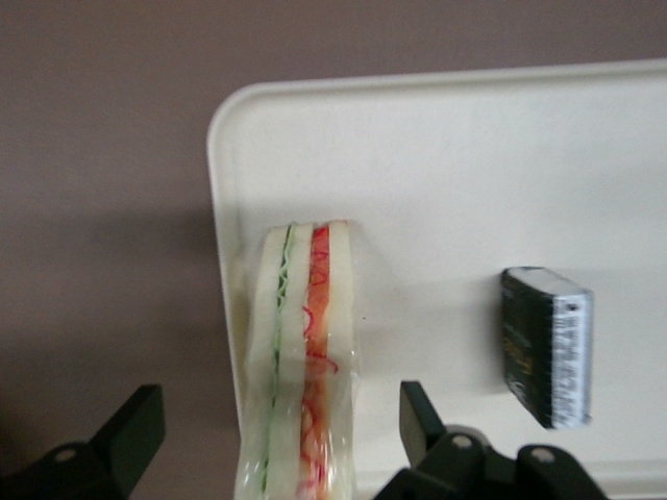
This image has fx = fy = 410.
checking depth order, the small black packet at (547, 346) or the spot at (77, 375) nearer the camera? Answer in a sentence.
The small black packet at (547, 346) sits closer.
What's the depth to the spot at (375, 74)? (Unit: centimeters) Tell me briefly.
Roughly 22 centimeters from the viewpoint.
Could you estimate how far the sandwich at (301, 365) is from the camera? (Unit: centimeters) Answer in a sentence.
Its depth is about 18 centimeters.
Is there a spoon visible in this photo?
No, there is no spoon visible in the photo.
Give me the range from the camera to the spot at (18, 456). (Unit: centimeters) Answer in a sentence.
The spot at (18, 456) sits about 27 centimeters away.
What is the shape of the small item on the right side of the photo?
A rectangular box shape
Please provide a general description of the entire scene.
A pale tray with rounded corners rests on a plain brownish surface. It holds what appears to be a long sandwich-like item in clear wrapping, with green and red layers, and a small dark packet with a white printed side. Black gripper fingers are visible along the lower edge of the photo.
